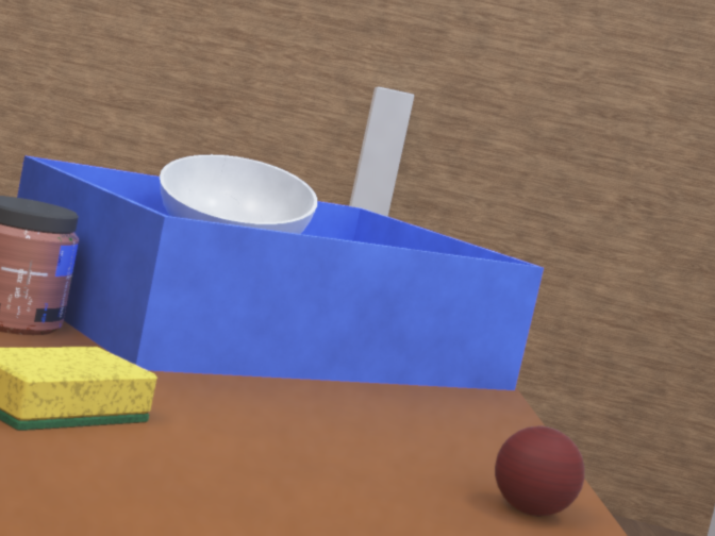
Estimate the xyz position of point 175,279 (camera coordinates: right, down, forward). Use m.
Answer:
(-0.139, 0.009, 0.949)

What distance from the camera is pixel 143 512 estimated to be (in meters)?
0.652

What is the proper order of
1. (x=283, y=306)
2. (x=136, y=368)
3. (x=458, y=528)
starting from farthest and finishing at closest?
(x=283, y=306)
(x=136, y=368)
(x=458, y=528)

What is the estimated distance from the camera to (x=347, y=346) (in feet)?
3.474

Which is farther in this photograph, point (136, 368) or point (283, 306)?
point (283, 306)

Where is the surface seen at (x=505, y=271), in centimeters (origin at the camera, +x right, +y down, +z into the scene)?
(13.6, 0.3, 114.4)

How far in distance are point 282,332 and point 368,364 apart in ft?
0.320

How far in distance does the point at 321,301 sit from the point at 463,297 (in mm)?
153

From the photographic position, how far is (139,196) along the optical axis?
124.2cm

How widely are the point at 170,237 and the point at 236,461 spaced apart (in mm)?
227

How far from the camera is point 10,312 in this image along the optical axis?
96.6 cm

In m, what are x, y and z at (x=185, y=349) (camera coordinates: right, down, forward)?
(-0.134, 0.063, 0.968)

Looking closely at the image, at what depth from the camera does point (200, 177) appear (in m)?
1.220

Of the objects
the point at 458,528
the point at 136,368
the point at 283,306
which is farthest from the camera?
the point at 283,306

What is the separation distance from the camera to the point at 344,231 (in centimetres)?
139.6

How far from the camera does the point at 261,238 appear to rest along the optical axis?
0.985m

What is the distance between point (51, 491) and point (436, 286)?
51.5cm

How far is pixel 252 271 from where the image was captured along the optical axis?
987mm

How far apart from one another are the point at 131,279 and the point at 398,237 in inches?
17.20

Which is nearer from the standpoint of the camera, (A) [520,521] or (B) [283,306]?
(A) [520,521]

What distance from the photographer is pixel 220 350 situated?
98.7 centimetres

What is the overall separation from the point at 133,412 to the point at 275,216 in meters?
0.447
